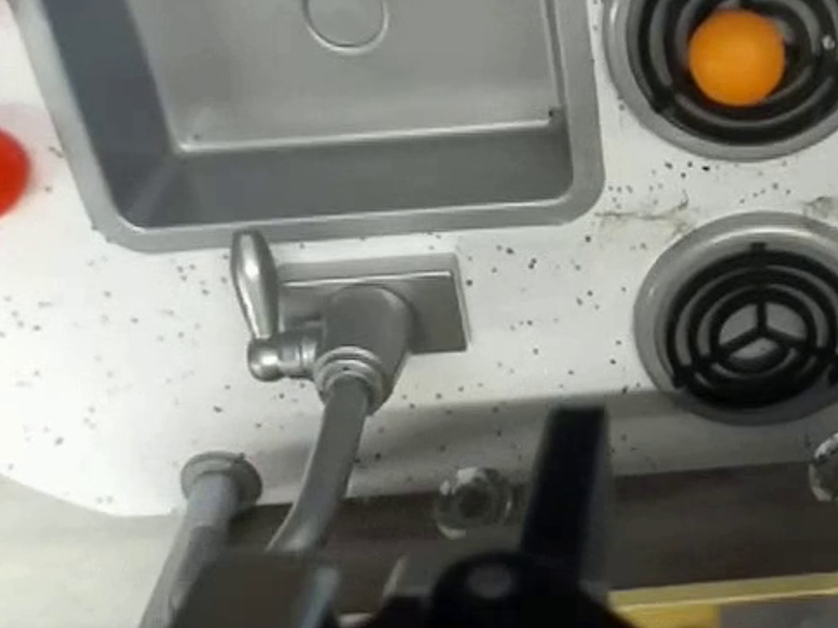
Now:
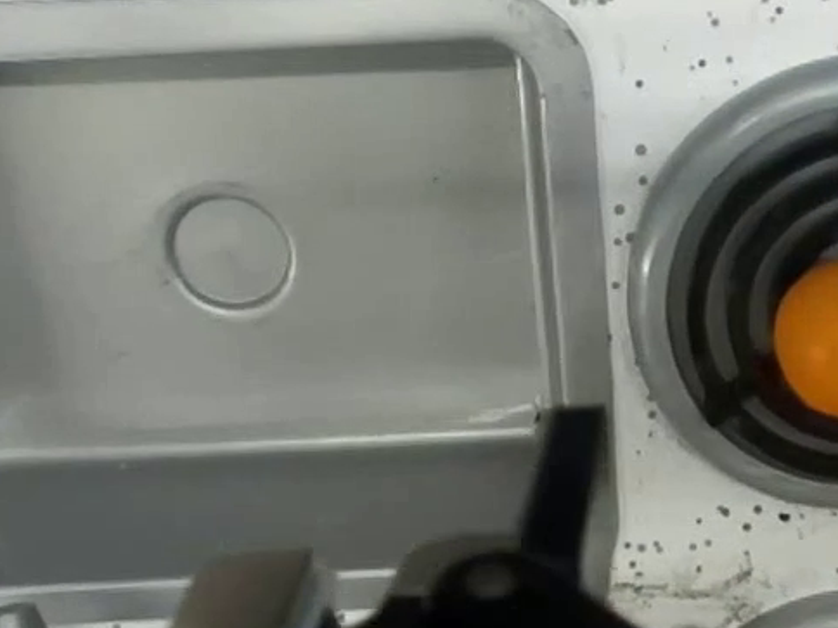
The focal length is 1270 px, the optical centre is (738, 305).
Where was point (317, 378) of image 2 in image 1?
[407, 91]
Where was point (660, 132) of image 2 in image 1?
out of view
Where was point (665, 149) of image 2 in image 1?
out of view
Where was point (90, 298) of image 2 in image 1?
[257, 42]
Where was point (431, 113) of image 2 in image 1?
out of view
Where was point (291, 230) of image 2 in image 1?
out of view
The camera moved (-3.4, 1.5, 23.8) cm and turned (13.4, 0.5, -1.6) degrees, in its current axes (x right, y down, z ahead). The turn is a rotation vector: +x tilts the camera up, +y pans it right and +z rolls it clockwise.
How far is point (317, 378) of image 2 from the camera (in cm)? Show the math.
In image 1: (407, 91)
Lens distortion: small
Without the rotation = (407, 91) rotated by (-13.4, -0.5, 1.6) degrees = (401, 381)
Disparity in x = 401 - 317 = 84 px
Pixels from centre = 401 - 738 = -337 px
Depth = (focal length * move right - pixels from centre * move ahead) / disparity = (1270 * (-3.4) - (-337) * 23.8) / 84 = (-4318 - (-8020.6)) / 84 = 3702.6 / 84 = 44.1 cm
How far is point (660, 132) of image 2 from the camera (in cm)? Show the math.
In image 1: out of view, so can't triangulate
Depth: about 34.2 cm
